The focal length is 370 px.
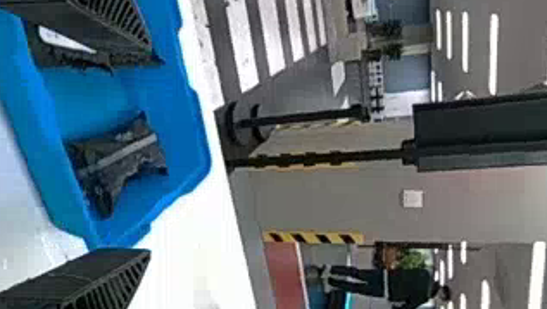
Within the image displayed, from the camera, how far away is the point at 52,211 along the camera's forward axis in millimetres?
361

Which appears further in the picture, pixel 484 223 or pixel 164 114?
pixel 484 223

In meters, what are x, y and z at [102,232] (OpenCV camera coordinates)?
(-0.170, 0.078, 0.377)

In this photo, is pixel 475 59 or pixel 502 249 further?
pixel 475 59

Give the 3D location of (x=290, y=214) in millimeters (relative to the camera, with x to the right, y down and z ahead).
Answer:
(133, 459, 2847)

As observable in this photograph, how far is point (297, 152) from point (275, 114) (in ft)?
2.919

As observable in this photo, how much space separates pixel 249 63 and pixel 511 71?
4.139m

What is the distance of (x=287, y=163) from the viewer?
185.9 cm

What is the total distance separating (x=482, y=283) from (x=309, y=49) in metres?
5.814

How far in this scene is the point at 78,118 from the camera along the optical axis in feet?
1.370

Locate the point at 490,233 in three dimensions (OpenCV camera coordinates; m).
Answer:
(1.464, 0.535, 2.467)

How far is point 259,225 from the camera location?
9.714 feet

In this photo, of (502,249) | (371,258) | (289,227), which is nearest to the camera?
(289,227)

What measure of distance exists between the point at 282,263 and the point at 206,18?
2242mm

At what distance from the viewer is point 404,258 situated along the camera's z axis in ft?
31.096

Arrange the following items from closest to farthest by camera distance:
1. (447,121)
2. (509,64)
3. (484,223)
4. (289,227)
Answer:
1. (447,121)
2. (484,223)
3. (289,227)
4. (509,64)

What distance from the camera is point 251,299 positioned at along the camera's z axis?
847 mm

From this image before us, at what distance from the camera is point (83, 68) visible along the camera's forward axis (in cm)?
42.1

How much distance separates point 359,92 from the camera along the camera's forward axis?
33.330 ft

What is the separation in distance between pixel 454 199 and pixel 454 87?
7115 mm

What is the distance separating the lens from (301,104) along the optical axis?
4.497m

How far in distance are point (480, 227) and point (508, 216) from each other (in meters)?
0.181

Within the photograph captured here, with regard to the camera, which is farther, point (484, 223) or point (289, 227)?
point (289, 227)
